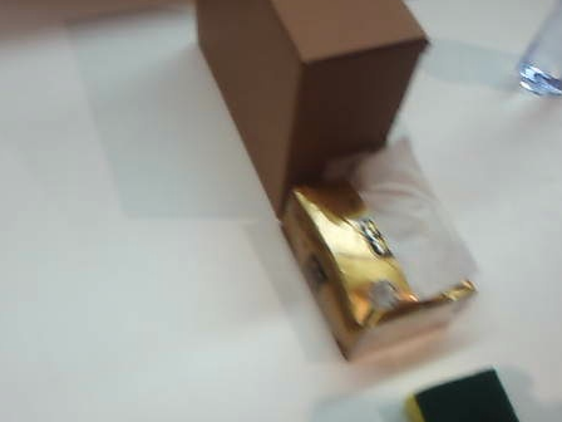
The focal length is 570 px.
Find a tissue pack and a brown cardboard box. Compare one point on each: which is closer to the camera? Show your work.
Tissue pack: pixel (369, 303), depth: about 40.8 cm
Brown cardboard box: pixel (312, 58), depth: about 35.3 cm
Compare the depths: 35.3 < 40.8
Answer: brown cardboard box
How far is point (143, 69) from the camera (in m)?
0.57
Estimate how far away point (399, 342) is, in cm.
46.1
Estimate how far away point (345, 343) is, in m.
0.43
